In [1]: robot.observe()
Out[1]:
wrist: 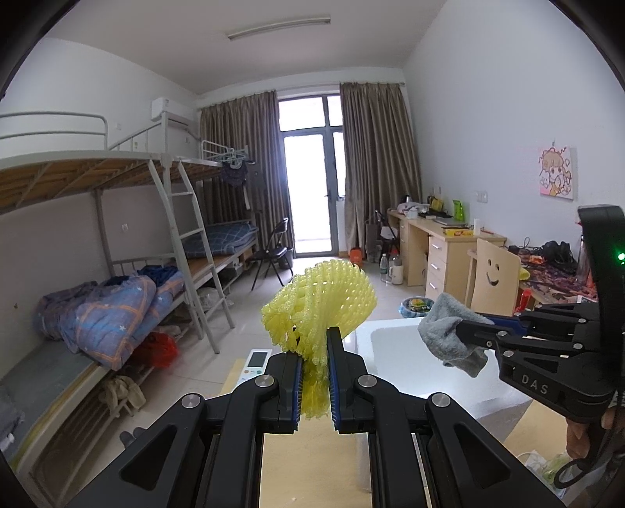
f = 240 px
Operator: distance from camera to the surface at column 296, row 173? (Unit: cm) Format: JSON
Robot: {"estimate_cm": 346.5}
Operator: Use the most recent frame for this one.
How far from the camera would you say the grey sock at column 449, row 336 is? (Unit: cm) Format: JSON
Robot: {"estimate_cm": 16.5}
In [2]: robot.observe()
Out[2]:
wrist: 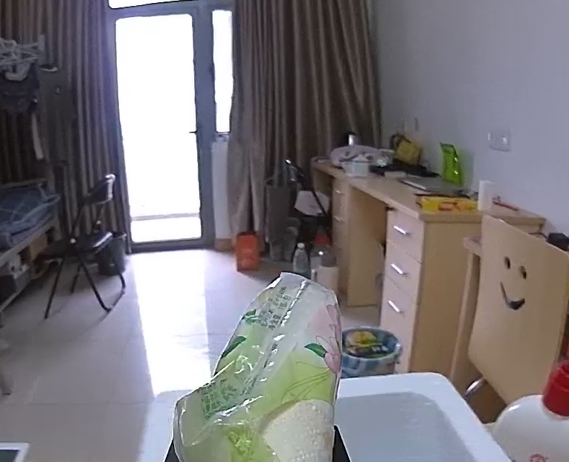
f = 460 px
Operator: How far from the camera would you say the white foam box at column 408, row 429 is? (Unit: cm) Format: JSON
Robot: {"estimate_cm": 23.7}
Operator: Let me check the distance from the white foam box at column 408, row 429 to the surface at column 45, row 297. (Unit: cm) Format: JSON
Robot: {"estimate_cm": 295.2}
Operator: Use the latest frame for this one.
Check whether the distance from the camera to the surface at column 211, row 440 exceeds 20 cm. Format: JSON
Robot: {"estimate": false}
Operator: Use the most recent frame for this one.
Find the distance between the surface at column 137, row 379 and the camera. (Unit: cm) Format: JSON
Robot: {"estimate_cm": 180.7}
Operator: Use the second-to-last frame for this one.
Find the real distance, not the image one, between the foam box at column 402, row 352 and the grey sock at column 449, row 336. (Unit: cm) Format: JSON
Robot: {"estimate_cm": 14.1}
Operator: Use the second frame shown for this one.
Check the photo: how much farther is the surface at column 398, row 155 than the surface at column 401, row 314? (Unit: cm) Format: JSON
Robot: {"estimate_cm": 93.4}
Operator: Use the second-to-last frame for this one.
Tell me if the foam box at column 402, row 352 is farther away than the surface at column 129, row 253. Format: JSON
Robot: {"estimate": false}
